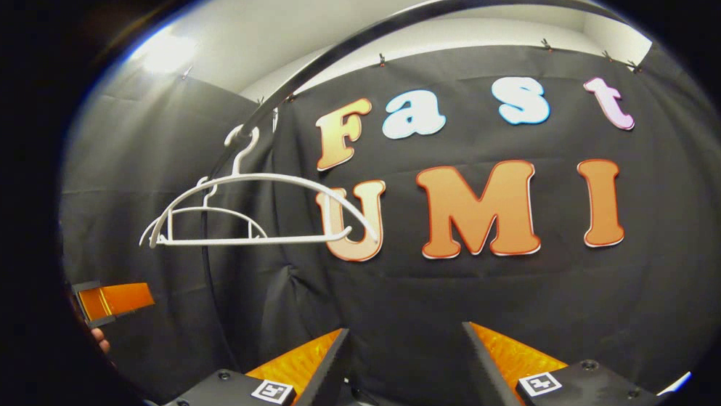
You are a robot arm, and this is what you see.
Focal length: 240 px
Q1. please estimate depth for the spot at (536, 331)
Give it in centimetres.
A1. 45.4

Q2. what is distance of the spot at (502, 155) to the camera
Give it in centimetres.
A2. 59.3

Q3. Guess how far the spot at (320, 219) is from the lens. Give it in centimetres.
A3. 100.3

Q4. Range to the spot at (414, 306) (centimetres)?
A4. 70.8

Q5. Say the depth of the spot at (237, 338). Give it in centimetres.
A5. 82.2

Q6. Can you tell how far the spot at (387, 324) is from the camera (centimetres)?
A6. 76.6

